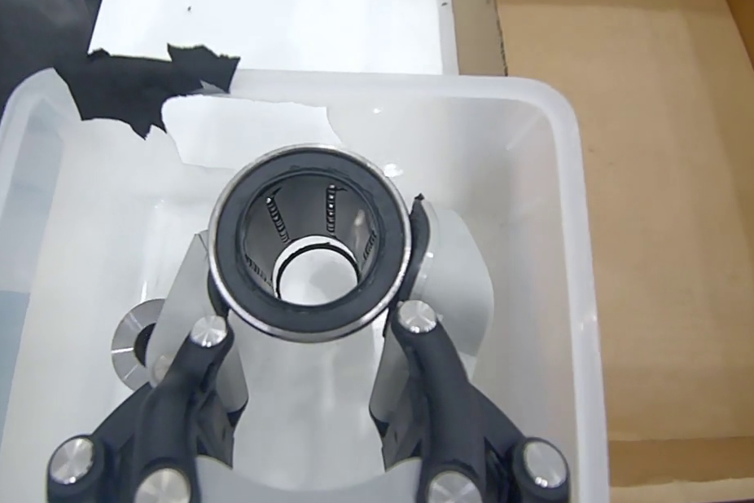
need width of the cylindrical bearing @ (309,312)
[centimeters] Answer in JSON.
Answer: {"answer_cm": 5.3}
